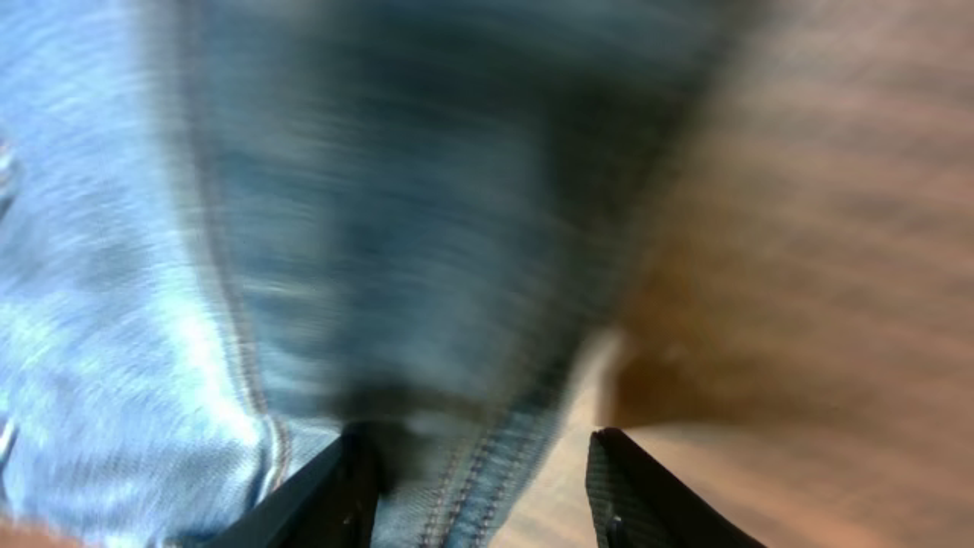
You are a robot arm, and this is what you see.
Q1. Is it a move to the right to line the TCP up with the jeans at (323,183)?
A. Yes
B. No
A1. B.

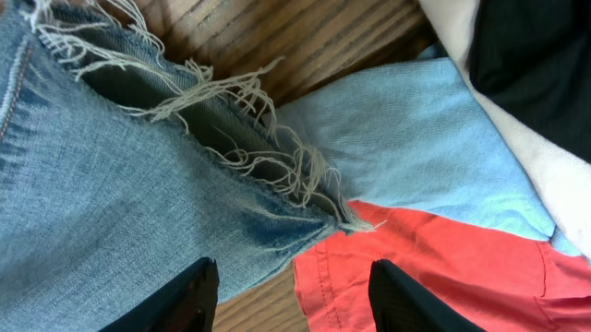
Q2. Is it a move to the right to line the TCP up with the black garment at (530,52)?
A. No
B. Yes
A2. B.

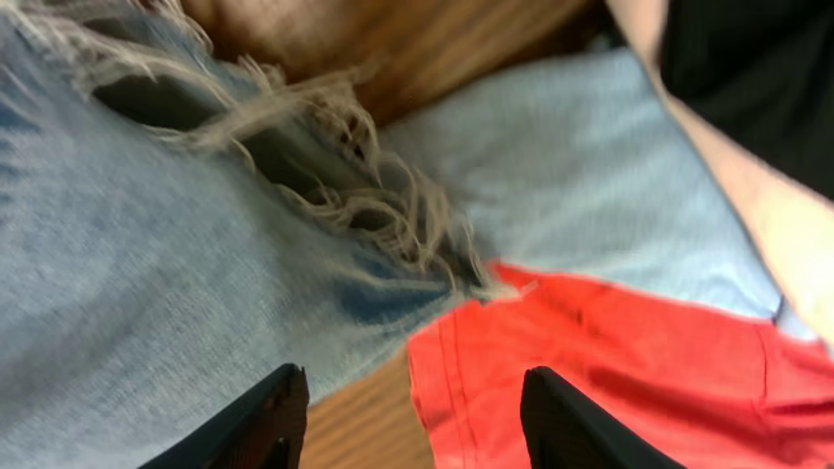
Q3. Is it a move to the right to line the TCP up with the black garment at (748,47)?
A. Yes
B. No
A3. A.

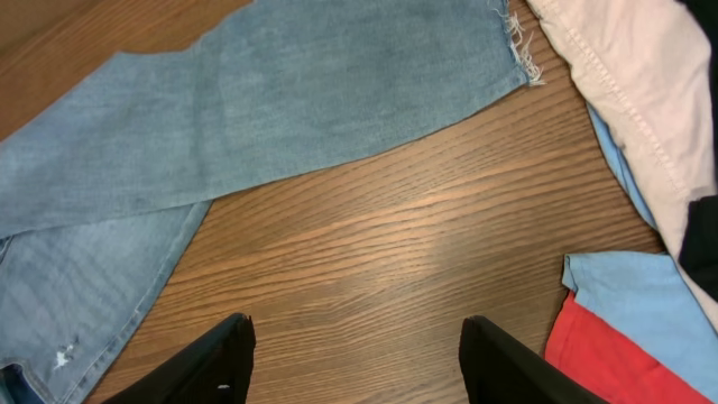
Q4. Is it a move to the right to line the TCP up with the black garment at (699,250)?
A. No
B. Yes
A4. B.

